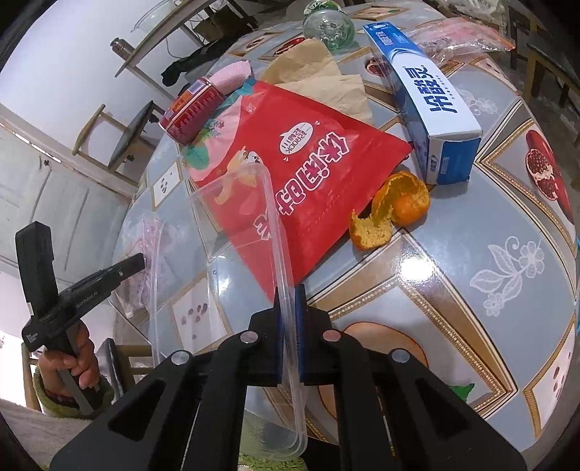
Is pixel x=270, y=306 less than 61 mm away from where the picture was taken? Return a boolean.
False
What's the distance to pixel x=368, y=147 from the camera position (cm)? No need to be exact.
13
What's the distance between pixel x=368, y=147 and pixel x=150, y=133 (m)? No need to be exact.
1.62
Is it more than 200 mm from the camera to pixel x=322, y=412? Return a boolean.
False
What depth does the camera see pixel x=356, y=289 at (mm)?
126
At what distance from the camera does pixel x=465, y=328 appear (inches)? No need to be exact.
3
